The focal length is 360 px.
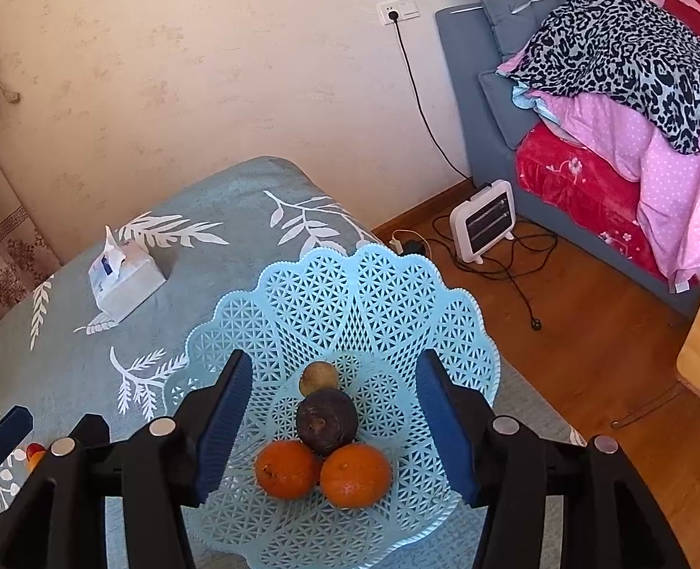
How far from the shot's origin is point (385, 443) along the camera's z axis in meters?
0.204

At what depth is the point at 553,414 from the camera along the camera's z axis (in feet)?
0.614

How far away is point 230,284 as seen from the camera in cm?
37.1

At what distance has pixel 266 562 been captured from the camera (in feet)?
0.434

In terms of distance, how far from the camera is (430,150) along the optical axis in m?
1.433

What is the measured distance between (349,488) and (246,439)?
0.100m

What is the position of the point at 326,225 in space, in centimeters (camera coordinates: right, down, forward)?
(-2.6, -6.4, 38.7)

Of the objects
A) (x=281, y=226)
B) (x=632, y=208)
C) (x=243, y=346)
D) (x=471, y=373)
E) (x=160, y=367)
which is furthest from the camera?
(x=632, y=208)

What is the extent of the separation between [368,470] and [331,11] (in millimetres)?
1314

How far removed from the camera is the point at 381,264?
0.796ft

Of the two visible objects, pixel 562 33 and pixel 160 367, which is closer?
pixel 160 367

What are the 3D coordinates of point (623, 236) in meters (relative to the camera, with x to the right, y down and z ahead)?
(0.884, -0.142, 0.896)

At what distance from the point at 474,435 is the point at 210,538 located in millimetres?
156

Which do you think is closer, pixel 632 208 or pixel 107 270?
pixel 107 270

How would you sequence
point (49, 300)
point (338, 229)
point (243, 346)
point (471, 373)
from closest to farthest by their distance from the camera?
point (471, 373) < point (243, 346) < point (338, 229) < point (49, 300)

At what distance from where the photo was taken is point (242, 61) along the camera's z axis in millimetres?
954

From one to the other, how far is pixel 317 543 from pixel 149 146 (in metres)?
1.180

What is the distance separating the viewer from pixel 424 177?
1493 millimetres

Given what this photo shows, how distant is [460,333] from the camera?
19.8 centimetres

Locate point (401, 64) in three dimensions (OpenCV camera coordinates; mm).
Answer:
(207, -840, 1176)

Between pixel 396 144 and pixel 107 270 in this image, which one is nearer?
pixel 107 270

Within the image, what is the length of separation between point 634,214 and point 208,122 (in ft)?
4.542

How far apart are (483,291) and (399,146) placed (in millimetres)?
660
